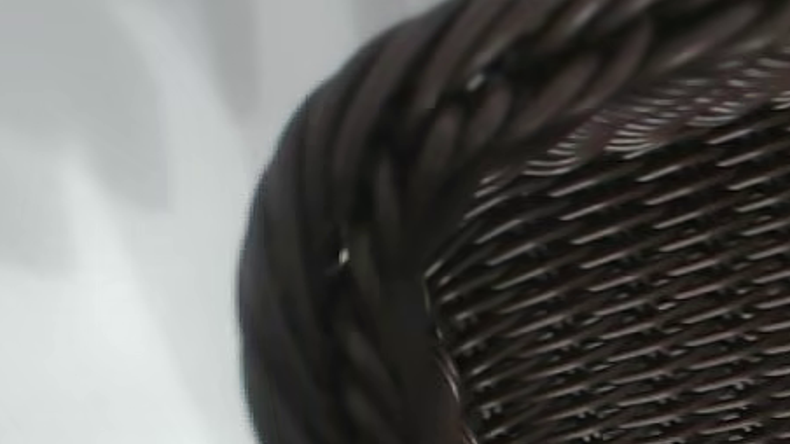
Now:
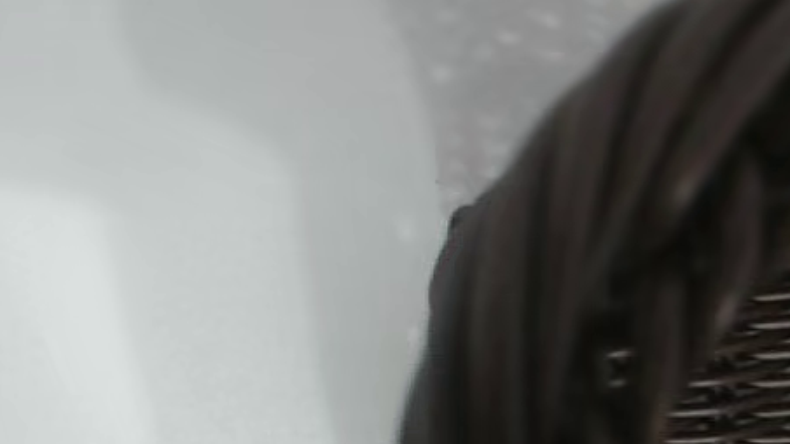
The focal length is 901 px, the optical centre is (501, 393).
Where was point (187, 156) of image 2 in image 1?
[153, 83]
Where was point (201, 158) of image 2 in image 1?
[166, 83]
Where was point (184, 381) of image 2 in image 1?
[176, 300]
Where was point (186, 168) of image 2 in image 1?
[153, 95]
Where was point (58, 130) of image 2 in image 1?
[31, 69]
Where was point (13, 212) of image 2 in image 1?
out of view
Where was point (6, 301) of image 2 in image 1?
[2, 237]
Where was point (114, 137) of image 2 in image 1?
[83, 71]
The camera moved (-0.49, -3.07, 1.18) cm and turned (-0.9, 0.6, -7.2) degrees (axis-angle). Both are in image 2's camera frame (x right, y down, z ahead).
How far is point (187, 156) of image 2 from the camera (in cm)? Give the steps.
Match in image 1: (153, 83)
Lens distortion: small
With the camera's turn undone = (153, 83) rotated by (0.9, -0.6, 7.2) degrees = (183, 24)
Shift in y = 24 − 156 = -132 px
Pixels from centre = 24 − 393 = -369 px
Depth = (focal length × move down − pixels from centre × move ahead) ÷ shift = (901 × (-3.07) − (-369) × 1.18) ÷ (-132) = (-2766.07 − (-435.42)) ÷ (-132) = -2330.65 ÷ (-132) = 17.7 cm
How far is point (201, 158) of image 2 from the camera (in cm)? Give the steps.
Match in image 1: (166, 83)
Lens distortion: small
With the camera's turn undone = (166, 83) rotated by (0.9, -0.6, 7.2) degrees = (196, 25)
Shift in y = 25 − 158 = -133 px
Pixels from centre = 25 − 393 = -368 px
Depth = (focal length × move down − pixels from centre × move ahead) ÷ shift = (901 × (-3.07) − (-368) × 1.18) ÷ (-133) = (-2766.07 − (-434.24)) ÷ (-133) = -2331.83 ÷ (-133) = 17.5 cm
